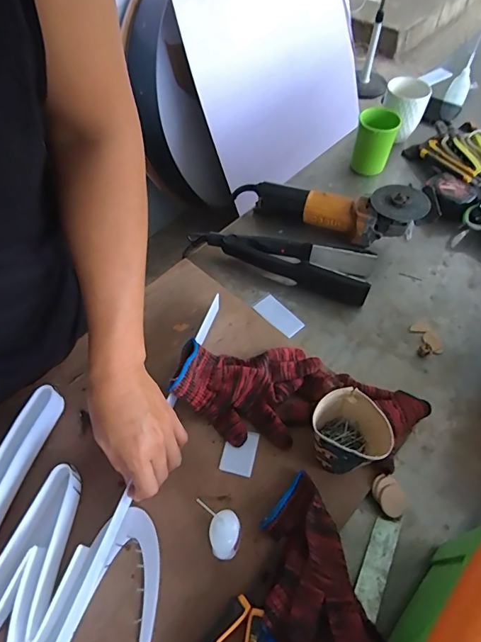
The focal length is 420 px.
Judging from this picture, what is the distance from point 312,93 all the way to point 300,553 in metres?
1.714

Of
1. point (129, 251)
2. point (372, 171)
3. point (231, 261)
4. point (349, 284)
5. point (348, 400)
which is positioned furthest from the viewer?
point (372, 171)

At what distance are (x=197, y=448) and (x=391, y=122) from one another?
0.640 metres

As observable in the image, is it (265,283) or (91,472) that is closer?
(91,472)

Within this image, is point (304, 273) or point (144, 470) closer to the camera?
point (144, 470)

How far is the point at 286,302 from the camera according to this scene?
66.0 cm

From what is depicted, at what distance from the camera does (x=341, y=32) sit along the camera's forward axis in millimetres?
1626

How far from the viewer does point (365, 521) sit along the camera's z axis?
19.39 inches

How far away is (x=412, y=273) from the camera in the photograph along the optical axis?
69.0 centimetres

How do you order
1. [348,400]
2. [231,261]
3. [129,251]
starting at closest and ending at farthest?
1. [129,251]
2. [348,400]
3. [231,261]

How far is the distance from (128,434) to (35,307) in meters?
0.157

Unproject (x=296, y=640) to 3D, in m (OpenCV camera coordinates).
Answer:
(0.051, 0.289, 0.387)

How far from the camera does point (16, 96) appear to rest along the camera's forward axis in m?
0.242

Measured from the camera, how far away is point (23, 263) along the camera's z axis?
35.9 centimetres

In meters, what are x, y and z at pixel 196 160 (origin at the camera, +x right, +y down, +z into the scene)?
(-0.148, -0.542, 1.400)

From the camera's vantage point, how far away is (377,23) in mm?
2036

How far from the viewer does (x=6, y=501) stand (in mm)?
473

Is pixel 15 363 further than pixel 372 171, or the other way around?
pixel 372 171

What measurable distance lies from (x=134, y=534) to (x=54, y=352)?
238mm

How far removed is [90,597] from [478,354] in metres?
0.578

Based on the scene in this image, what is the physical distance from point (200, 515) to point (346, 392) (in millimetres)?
215

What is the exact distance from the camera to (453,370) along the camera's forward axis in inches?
23.65

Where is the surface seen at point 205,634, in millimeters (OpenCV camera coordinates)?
(-34, 303, 411)
